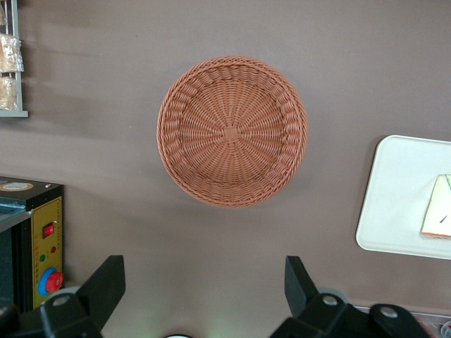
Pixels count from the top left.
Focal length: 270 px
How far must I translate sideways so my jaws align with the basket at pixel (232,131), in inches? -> Estimate: 1.0 inches right.
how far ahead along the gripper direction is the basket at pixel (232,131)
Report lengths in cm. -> Approximately 42.8 centimeters.
